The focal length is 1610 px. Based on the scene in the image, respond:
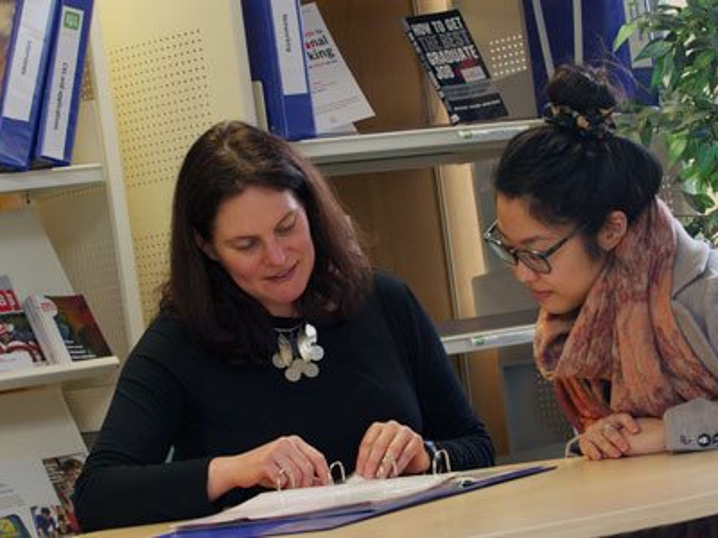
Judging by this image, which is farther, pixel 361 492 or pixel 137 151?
pixel 137 151

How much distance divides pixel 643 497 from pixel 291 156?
117 centimetres

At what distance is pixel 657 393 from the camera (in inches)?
84.6

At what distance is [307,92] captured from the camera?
3.13 m

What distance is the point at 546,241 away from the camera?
87.2 inches

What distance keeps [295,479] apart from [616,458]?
0.43 m

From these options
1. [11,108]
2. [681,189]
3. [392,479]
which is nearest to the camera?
[392,479]

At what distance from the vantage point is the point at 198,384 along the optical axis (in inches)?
98.8

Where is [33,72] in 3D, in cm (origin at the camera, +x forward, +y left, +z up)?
(301, 61, 37)

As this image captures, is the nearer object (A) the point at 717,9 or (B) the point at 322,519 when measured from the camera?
(B) the point at 322,519

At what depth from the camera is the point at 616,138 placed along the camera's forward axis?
226cm

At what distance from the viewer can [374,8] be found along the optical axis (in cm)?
367

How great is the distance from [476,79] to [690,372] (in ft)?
4.69

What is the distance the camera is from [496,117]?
11.2 feet

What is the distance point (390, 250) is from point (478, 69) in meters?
0.55

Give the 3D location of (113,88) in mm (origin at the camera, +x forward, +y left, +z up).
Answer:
(3405, 520, 383)

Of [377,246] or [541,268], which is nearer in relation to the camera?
[541,268]

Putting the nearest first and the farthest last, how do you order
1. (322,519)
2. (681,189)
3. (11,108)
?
(322,519), (11,108), (681,189)

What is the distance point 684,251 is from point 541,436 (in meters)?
1.59

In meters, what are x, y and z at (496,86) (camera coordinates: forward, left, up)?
(3.64, -0.31, 0.41)

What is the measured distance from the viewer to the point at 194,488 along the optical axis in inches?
89.0

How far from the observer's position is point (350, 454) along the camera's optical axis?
254cm

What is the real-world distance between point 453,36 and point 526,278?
1.34 meters
